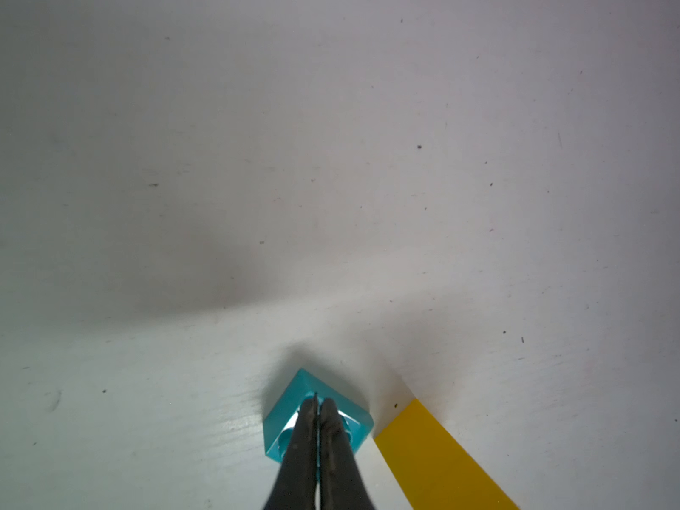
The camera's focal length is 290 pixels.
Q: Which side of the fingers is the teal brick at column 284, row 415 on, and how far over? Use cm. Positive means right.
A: -1.7
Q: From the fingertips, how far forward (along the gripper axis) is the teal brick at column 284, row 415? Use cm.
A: 2.3
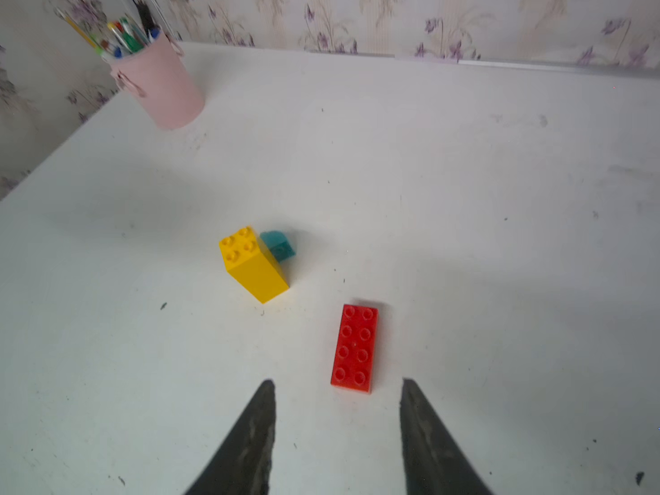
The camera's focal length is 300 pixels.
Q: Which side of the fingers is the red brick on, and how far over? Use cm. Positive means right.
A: 1.8
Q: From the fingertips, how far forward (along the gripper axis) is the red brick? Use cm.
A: 12.8
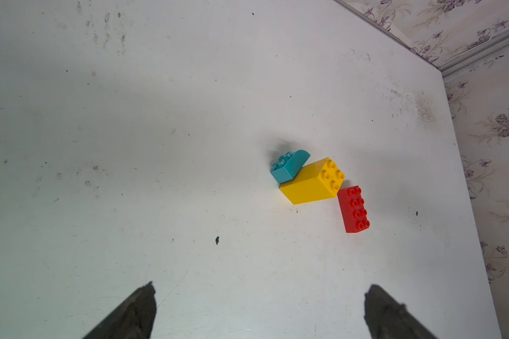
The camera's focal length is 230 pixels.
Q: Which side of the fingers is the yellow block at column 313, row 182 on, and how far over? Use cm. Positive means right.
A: 6.0
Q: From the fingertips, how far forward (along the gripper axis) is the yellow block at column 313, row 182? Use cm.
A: 16.9
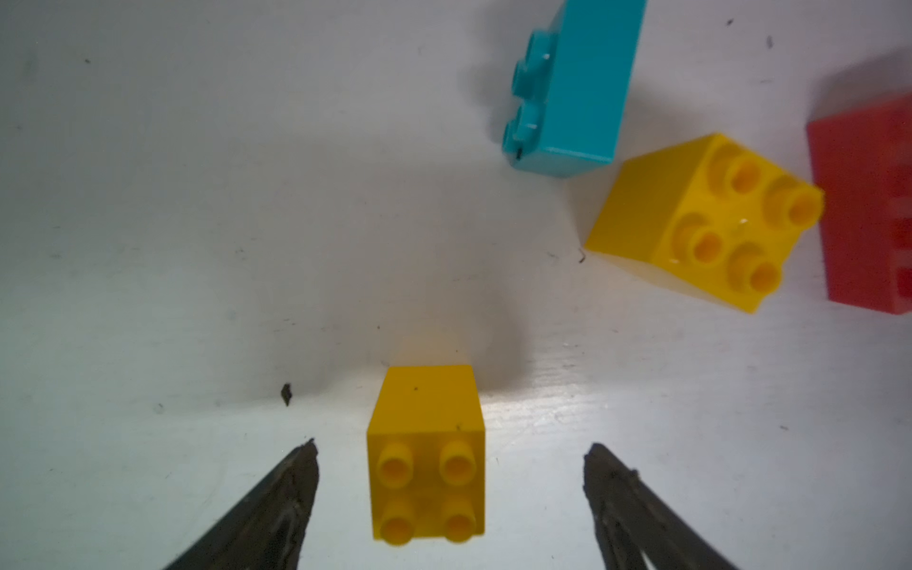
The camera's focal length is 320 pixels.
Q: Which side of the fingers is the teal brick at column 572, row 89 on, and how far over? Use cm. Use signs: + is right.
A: 3.0
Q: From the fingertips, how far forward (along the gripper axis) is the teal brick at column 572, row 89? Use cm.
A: 2.8
